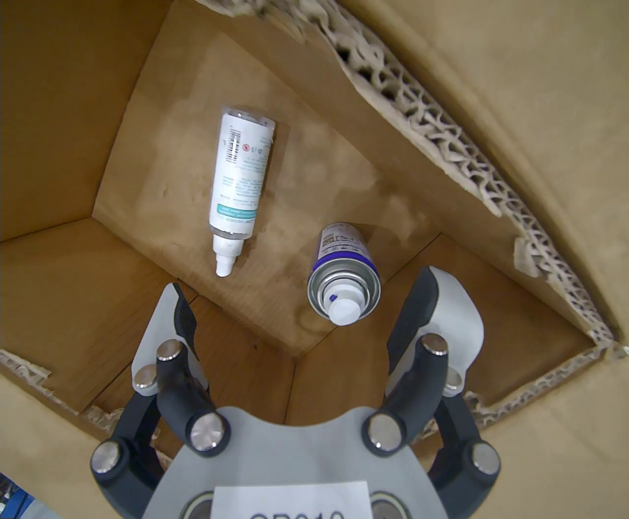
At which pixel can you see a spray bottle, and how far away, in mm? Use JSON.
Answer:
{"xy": [238, 181], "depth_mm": 178}

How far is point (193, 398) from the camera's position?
66 mm

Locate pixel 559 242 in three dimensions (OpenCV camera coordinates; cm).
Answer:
(6.9, -0.5, 6.3)

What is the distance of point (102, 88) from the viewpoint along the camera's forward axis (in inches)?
6.45

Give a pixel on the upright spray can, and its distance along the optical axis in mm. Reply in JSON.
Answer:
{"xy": [344, 289], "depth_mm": 128}

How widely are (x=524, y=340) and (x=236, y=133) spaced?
20.8 centimetres

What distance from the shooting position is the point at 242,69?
0.179 metres

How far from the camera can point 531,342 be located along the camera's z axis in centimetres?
10.2

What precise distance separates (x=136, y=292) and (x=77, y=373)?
0.084 meters

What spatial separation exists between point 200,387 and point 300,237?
169 mm

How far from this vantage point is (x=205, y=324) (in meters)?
0.248

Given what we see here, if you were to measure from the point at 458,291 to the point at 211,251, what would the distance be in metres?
0.226

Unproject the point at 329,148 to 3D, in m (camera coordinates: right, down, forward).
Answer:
(0.012, -0.093, 0.197)

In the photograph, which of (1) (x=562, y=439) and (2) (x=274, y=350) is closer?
(1) (x=562, y=439)

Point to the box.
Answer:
(59,122)

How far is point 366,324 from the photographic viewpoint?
0.225m

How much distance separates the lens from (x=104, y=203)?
0.763 feet

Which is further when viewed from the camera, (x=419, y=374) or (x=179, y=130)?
(x=179, y=130)

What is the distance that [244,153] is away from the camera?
171mm

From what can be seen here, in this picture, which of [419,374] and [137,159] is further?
[137,159]
